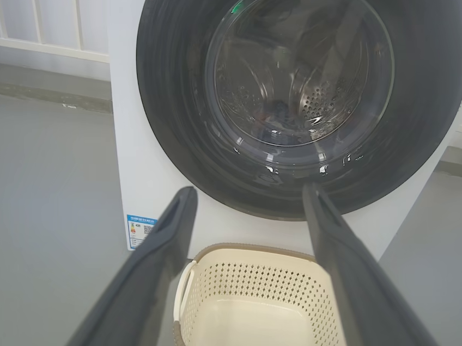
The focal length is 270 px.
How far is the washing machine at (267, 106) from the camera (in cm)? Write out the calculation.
Physical size ≈ 53.6 cm
Edges: (113, 106), (461, 106)
Apparent size = 461 − 113 = 348 px
Depth = focal length × physical size ÷ apparent size = 270 × 53.6 ÷ 348 = 41.6 cm
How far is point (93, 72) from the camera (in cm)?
109.4
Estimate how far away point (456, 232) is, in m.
0.88
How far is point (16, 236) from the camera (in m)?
0.55
